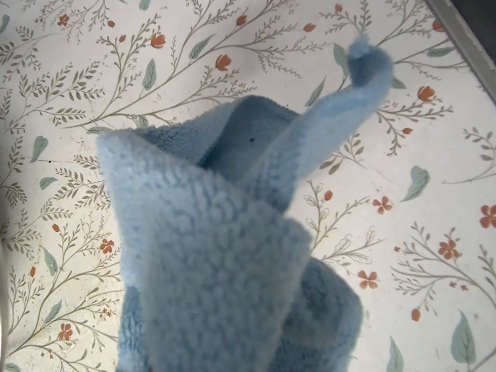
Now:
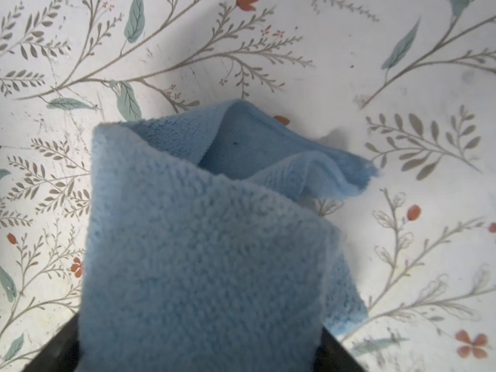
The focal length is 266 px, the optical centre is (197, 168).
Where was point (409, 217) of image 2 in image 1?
[326, 198]
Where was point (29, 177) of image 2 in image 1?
[71, 182]
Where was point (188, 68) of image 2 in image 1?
[184, 106]
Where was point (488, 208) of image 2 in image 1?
[371, 190]
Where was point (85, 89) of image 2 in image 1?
[114, 121]
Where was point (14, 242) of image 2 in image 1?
[58, 230]
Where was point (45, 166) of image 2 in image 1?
[83, 174]
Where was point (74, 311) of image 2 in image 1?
[101, 279]
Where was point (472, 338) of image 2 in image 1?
[368, 275]
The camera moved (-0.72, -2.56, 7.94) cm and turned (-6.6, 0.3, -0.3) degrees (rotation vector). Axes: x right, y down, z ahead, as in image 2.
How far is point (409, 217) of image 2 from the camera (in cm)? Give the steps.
In image 1: (326, 198)
Lens distortion: small
With the camera's turn undone = (326, 198) rotated by (6.6, -0.3, 0.3) degrees = (323, 168)
Shift in x = 323 - 409 = -86 px
Pixels from centre = 323 - 197 = 126 px
Depth = (focal length × move right - pixels from centre × move ahead) / shift = (266 × (-0.72) - 126 × 7.94) / (-86) = (-191.52 - 1000.44) / (-86) = -1191.96 / (-86) = 13.9 cm
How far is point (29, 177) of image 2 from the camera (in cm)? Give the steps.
In image 1: (71, 182)
Lens distortion: small
With the camera's turn undone = (71, 182) rotated by (6.6, -0.3, 0.3) degrees = (69, 151)
Shift in x = 69 - 29 = 40 px
Pixels from centre = 69 - 197 = -128 px
Depth = (focal length × move right - pixels from centre × move ahead) / shift = (266 × (-0.72) - (-128) × 7.94) / 40 = (-191.52 - (-1016.32)) / 40 = 824.8 / 40 = 20.6 cm
